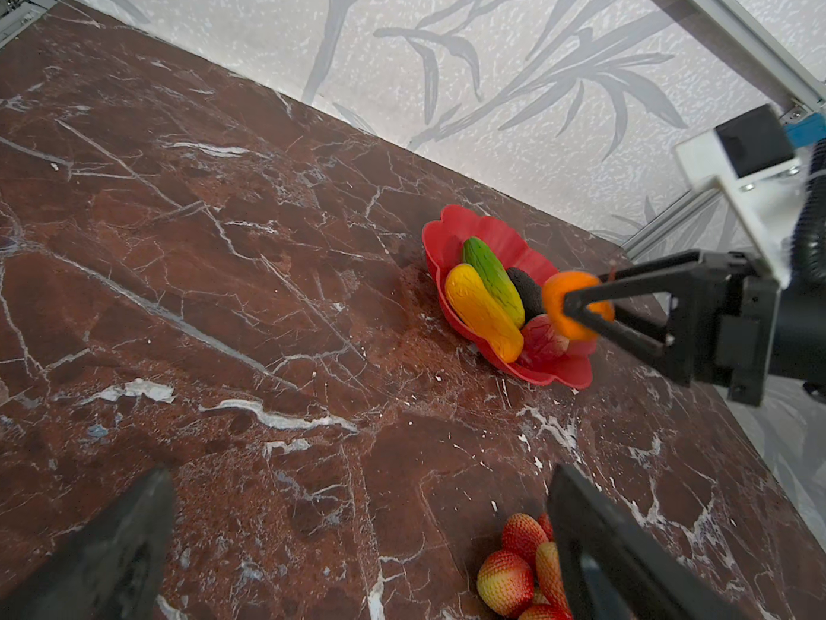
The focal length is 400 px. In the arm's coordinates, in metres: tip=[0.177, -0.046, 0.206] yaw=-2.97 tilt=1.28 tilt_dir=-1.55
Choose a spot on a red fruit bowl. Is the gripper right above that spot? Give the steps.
Red fruit bowl: pixel (442, 235)
Going straight down, the gripper lands at: (187, 607)
Offset right in the image ≈ 0.211 m
Offset up in the image ≈ 0.355 m
Image right, in the arm's axes = (cos(yaw), sin(yaw)) = (cos(-2.97), sin(-2.97)) = (-0.985, -0.171)
Image up, in the arm's axes = (-sin(yaw), cos(yaw)) = (0.171, -0.985)
Move = offset right · image right + offset up · image up = 0.211 · (-0.985, -0.171) + 0.355 · (0.171, -0.985) = (-0.147, -0.386) m
Target = tip + move = (0.177, -0.046) + (-0.147, -0.386) = (0.030, -0.432) m
Length of the move = √((-0.147)² + (-0.386)²) = 0.413 m
Lined up (within 0.02 m)? 0.413 ≥ 0.02, so no
